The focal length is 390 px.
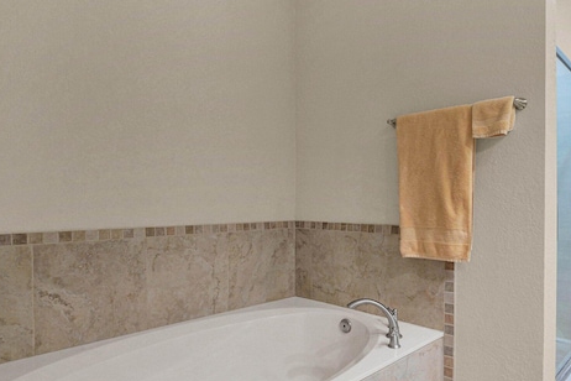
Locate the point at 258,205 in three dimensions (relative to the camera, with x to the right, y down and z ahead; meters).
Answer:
(-0.15, 0.09, 2.31)

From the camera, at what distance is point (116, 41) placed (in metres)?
1.79

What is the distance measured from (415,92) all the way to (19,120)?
1.66m

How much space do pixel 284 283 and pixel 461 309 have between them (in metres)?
1.10

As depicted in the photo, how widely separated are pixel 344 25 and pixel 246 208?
1.18 meters

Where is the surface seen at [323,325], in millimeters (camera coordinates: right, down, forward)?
(201, 707, 2012)

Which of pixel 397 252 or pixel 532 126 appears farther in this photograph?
pixel 397 252

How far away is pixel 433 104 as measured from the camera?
5.93ft

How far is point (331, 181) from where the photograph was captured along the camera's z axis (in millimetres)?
2278

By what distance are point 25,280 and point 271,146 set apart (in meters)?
1.35

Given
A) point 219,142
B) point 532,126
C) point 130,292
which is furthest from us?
point 219,142

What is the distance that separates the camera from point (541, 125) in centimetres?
143

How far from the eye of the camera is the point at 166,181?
6.32ft

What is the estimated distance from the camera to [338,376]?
1307mm

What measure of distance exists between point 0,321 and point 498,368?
1.92 metres

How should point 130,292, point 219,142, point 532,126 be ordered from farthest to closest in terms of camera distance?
point 219,142 > point 130,292 > point 532,126

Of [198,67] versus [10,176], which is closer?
[10,176]

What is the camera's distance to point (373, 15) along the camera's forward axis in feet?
6.89

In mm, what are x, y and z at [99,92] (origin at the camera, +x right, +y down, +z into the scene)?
(-763, -405, 1735)

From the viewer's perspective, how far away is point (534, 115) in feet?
4.77

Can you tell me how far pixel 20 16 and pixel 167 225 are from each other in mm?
968

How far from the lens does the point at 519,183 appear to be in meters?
1.50
